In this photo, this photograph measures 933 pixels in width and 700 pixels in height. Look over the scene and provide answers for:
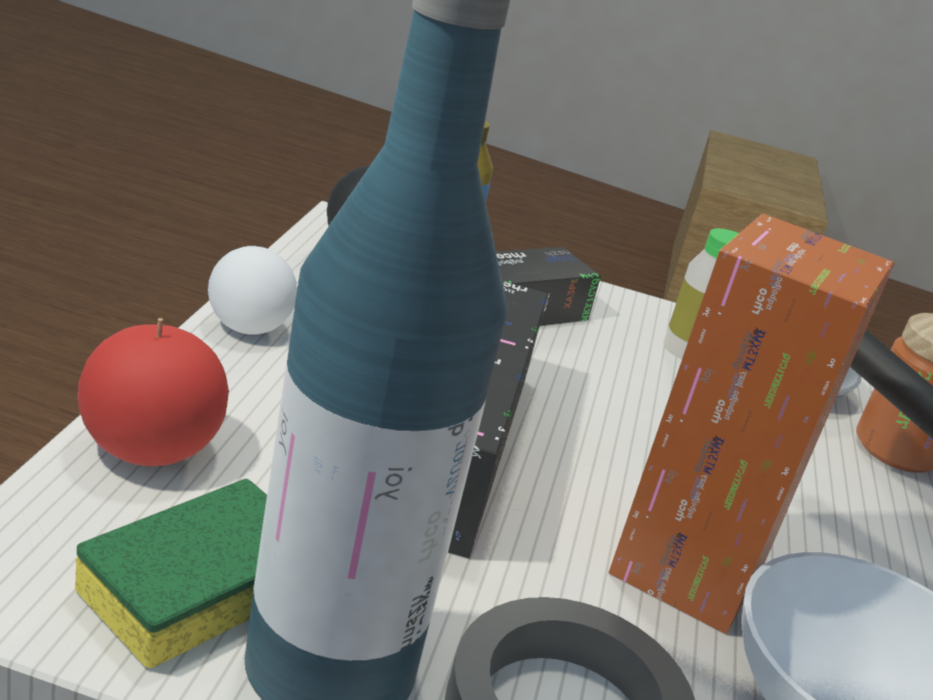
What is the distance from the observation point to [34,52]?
3.715m

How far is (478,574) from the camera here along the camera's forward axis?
55.0 centimetres

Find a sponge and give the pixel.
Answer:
[176,572]

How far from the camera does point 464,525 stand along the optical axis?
549mm

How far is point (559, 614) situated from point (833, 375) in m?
0.163

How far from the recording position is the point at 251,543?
0.494m

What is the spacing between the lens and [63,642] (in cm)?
45.8

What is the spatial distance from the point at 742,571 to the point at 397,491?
0.220 m

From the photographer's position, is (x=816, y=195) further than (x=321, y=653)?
Yes

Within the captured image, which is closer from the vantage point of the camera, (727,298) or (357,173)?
(727,298)

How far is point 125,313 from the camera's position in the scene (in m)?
2.329

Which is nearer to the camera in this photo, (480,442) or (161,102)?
(480,442)

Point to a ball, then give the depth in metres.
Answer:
[253, 290], 0.676 metres

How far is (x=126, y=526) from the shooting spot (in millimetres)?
487

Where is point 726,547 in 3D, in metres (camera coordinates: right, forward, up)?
(0.127, 0.531, -0.097)

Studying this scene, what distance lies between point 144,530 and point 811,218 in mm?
2429

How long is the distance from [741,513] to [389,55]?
355.7cm

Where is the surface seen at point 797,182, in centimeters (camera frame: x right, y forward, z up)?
(88.2, 289.5, 44.7)

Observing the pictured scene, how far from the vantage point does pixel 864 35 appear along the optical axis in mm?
3251
